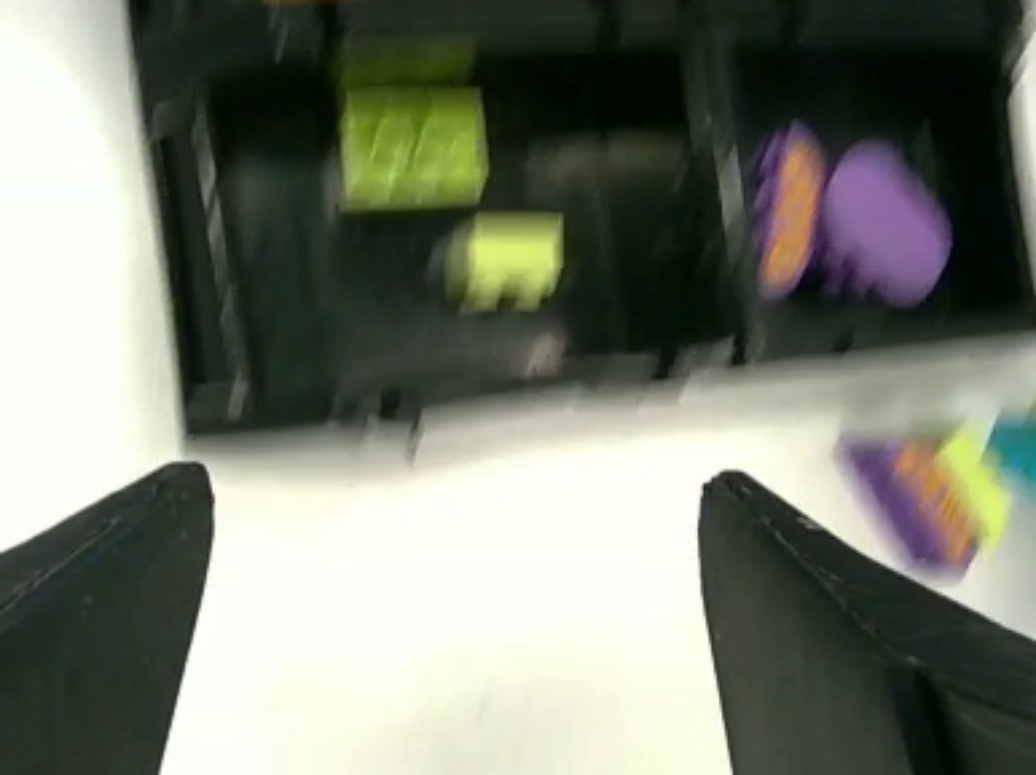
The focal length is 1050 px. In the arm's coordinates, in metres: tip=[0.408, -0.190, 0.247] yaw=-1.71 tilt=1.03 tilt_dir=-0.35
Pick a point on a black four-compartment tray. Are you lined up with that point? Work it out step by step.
Black four-compartment tray: at (685, 38)
Spot straight below the gripper: (256, 488)
Gap right in the picture ≈ 0.122 m
Gap up in the picture ≈ 0.143 m
Picture right, in the arm's axes = (cos(yaw), sin(yaw)) = (cos(-1.71), sin(-1.71)) = (-0.139, -0.990)
Picture up, in the arm's axes = (-sin(yaw), cos(yaw)) = (0.990, -0.139)
Move = gap right · picture right + gap up · picture up = 0.122 · (-0.139, -0.990) + 0.143 · (0.990, -0.139) = (0.125, -0.141) m
Goal = tip + move = (0.408, -0.190) + (0.125, -0.141) = (0.533, -0.331) m
Length of the move = √(0.125² + (-0.141)²) = 0.188 m
Lined up (within 0.02 m)? 0.188 ≥ 0.02, so no
